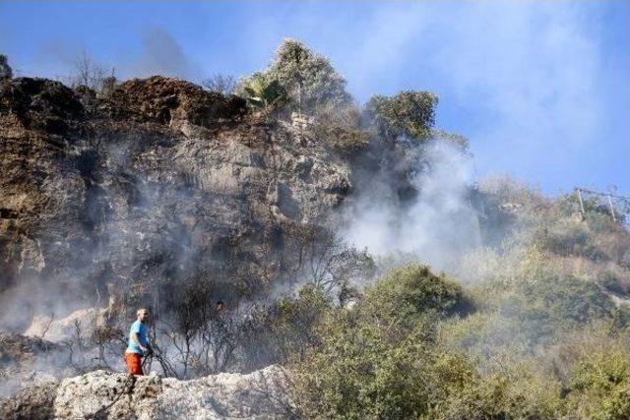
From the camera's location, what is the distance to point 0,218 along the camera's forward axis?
17.3 m

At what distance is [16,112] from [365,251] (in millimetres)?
9303

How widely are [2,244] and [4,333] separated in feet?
8.48

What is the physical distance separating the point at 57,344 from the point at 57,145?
18.9 feet

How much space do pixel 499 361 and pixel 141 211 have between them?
9015 millimetres

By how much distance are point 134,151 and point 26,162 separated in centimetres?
304

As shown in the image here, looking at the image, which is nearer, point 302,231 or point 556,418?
point 556,418

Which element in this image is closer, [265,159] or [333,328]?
[333,328]

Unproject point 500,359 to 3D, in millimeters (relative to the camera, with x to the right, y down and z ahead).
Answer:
(3586, 2891, 15297)

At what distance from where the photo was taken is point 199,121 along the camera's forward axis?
2248 centimetres

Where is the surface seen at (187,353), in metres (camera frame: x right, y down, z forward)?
(-2.24, 2.53, 13.92)

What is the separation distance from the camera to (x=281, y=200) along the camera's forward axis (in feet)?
71.6

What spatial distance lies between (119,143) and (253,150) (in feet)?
12.8

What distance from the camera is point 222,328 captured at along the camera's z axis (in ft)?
49.5

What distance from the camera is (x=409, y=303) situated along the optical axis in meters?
18.7

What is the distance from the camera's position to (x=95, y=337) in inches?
607

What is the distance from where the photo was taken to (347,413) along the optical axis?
431 inches

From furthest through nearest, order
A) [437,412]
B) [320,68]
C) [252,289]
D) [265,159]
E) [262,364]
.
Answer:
[320,68] > [265,159] > [252,289] > [262,364] > [437,412]

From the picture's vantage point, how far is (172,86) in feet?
74.2

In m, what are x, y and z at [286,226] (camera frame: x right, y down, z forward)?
(-0.74, 0.44, 20.81)

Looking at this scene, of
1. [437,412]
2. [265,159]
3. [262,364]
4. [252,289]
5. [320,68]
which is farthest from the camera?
[320,68]

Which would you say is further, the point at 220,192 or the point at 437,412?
the point at 220,192

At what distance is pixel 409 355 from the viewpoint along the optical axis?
38.6ft
